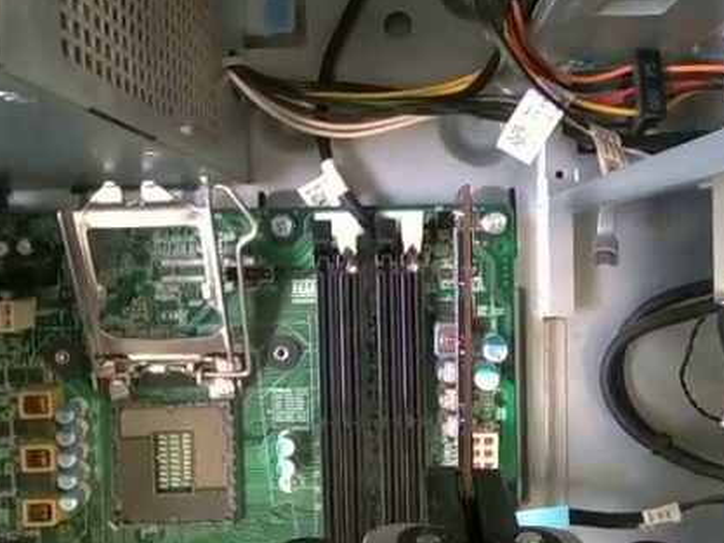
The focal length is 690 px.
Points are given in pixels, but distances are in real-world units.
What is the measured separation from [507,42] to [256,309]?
0.393 feet

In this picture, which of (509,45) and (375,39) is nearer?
(509,45)

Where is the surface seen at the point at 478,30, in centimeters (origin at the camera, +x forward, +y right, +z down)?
(24.2, 4.2, -8.6)

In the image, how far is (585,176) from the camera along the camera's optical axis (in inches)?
9.24

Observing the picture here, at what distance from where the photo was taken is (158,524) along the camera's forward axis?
0.795 feet

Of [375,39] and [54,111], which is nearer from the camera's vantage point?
[54,111]

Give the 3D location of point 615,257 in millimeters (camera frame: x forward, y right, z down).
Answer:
(206, 78, -4)

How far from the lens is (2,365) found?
24.4cm

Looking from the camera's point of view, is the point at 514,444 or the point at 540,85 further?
the point at 514,444

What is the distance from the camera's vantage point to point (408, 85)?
24.3cm

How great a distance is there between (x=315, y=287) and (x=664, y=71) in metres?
0.134

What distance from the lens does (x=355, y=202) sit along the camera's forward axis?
23.1 cm

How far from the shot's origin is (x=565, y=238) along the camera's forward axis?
0.775ft

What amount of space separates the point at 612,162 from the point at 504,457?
0.106 m

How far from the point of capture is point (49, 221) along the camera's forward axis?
0.241 metres

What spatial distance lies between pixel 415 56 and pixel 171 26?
0.099 m

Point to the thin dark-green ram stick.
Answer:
[464, 340]

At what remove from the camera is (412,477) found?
0.231 m
